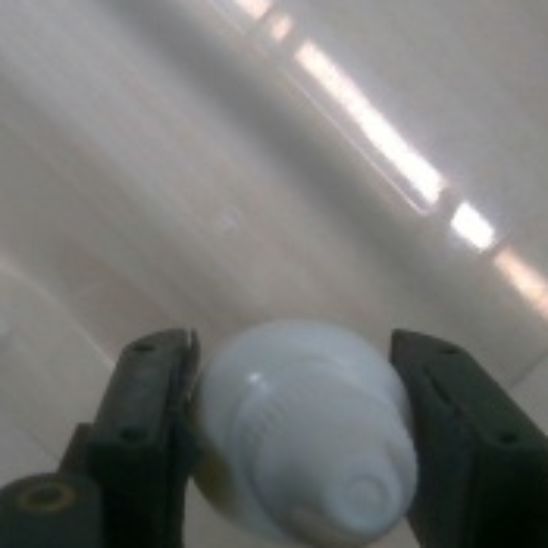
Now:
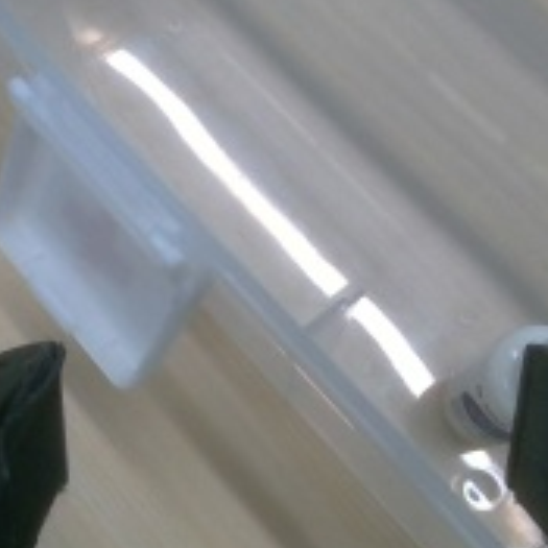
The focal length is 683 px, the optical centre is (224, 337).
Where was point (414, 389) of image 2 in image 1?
hidden
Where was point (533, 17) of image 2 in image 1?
out of view
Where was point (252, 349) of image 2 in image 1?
out of view
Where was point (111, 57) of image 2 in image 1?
out of view
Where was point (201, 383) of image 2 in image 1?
out of view
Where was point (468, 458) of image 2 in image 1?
hidden
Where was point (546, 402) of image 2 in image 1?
on the gripper
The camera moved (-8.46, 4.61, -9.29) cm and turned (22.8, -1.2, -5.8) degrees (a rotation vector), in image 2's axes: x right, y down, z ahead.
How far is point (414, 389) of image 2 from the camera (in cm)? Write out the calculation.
Same point in image 1: hidden, so can't triangulate
Depth ≈ 23.6 cm
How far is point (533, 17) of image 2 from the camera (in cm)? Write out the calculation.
Same point in image 1: out of view, so can't triangulate
Depth ≈ 26.4 cm
